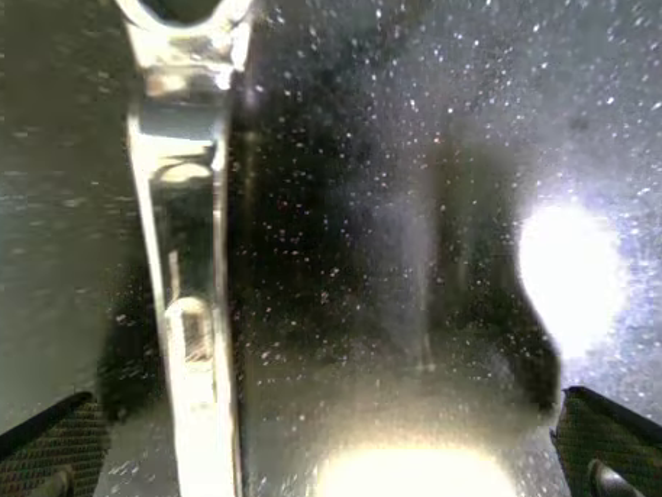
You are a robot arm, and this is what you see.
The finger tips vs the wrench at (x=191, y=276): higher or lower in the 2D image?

lower

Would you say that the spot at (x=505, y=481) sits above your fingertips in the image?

no

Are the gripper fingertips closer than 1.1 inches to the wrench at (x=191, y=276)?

no

